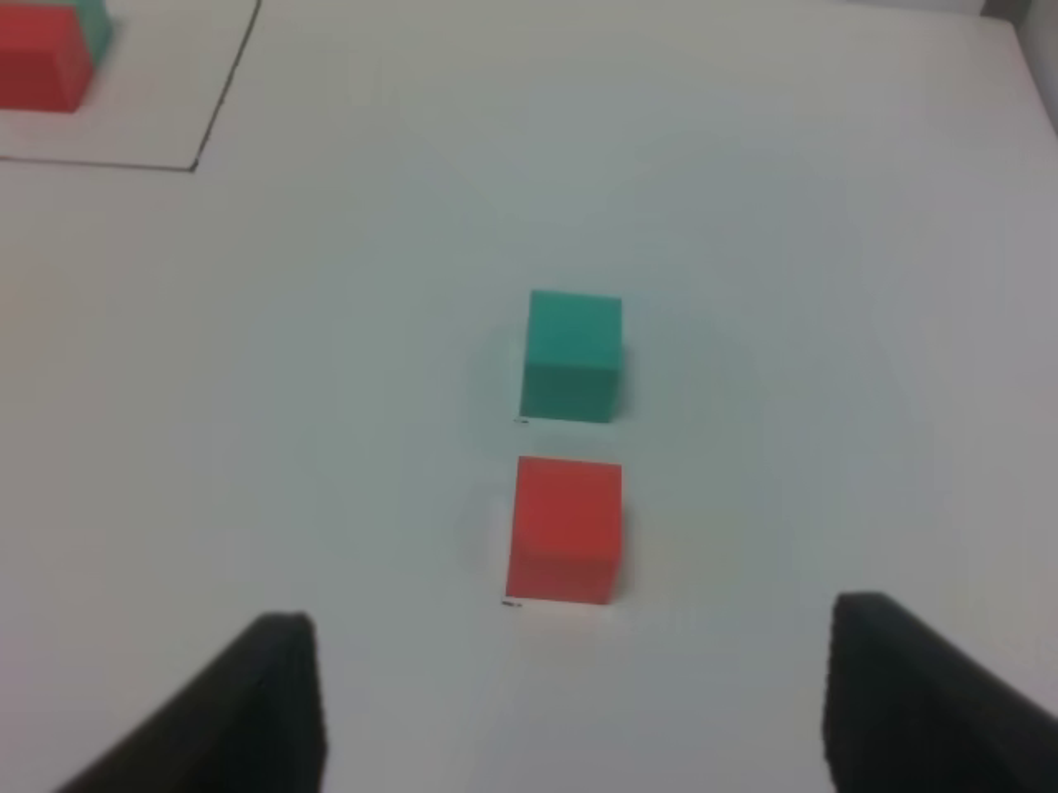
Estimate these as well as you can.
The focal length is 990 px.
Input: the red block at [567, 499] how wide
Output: approx. 1.5 inches
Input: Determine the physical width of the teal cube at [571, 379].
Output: approx. 1.5 inches
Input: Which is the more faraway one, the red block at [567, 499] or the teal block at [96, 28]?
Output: the teal block
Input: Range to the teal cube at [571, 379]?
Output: approx. 16.5 inches
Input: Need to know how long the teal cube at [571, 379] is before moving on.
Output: approx. 2.2 inches
